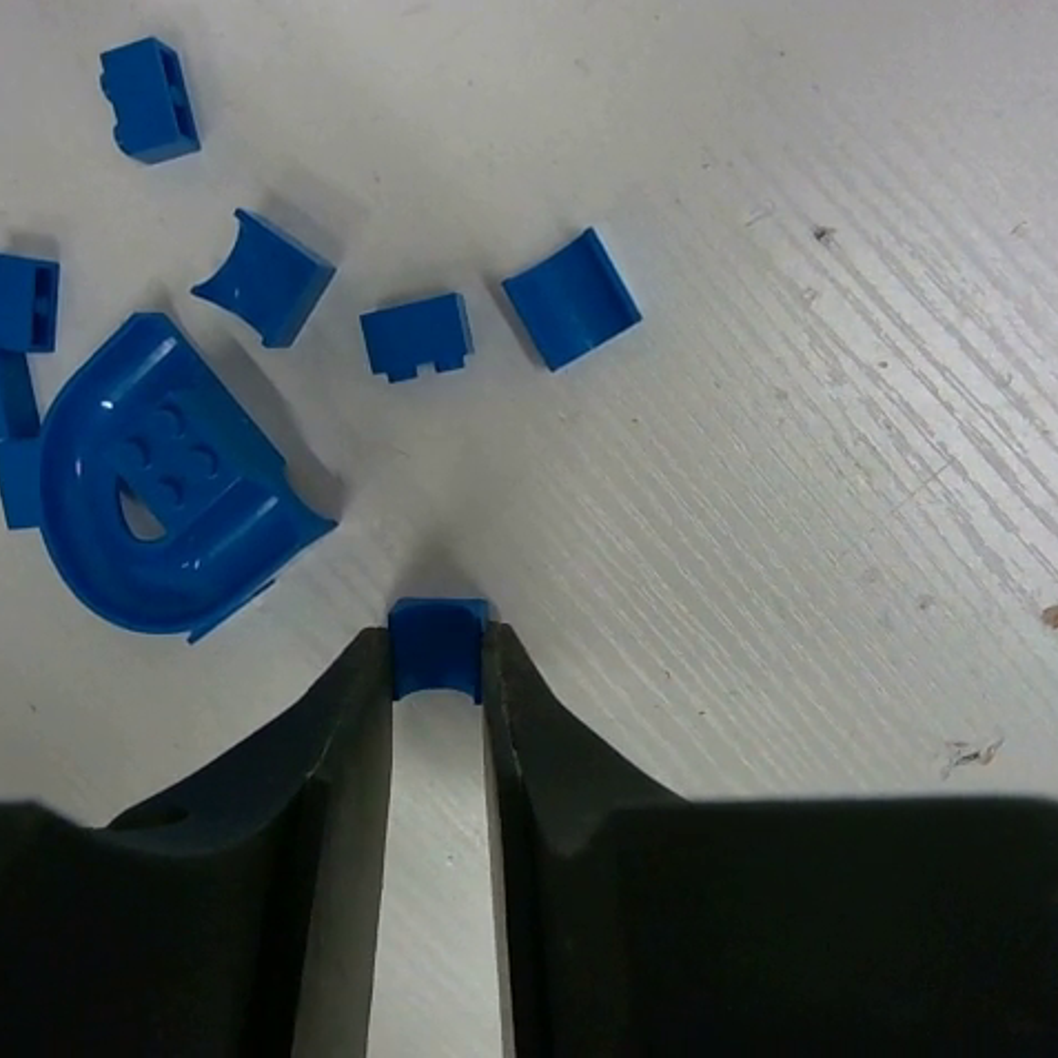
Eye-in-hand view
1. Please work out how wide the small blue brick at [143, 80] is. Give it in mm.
12 mm
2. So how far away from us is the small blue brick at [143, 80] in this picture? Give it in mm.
136 mm
